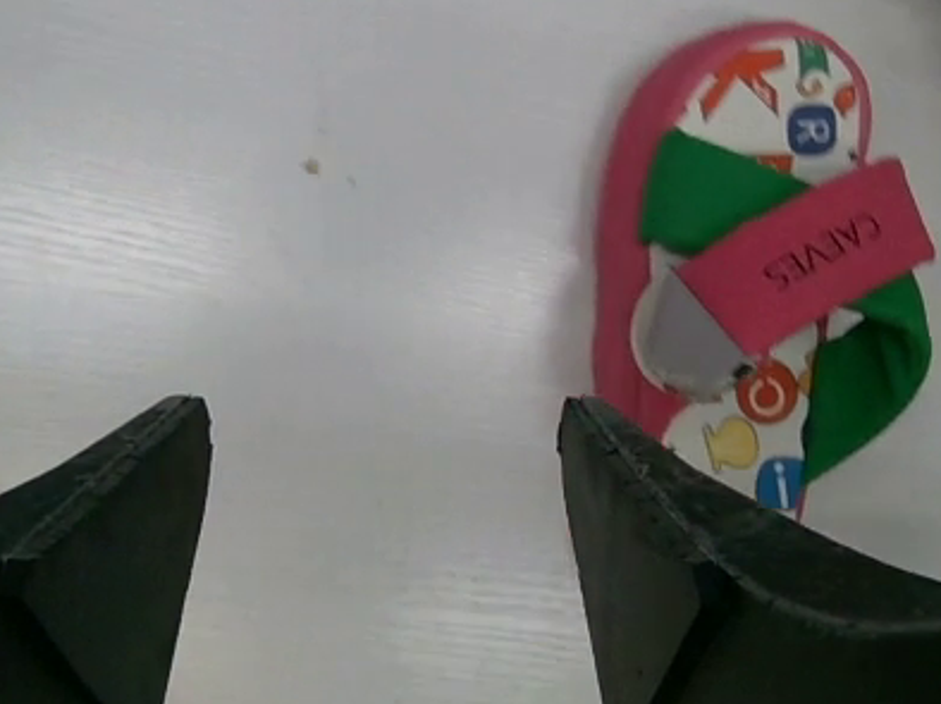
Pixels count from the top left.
Should you shift left or right to be lined up with the pink strap? -> right
what's the forward distance to the pink strap from the fingertips along the tool axis
Use millimetres. -> 143
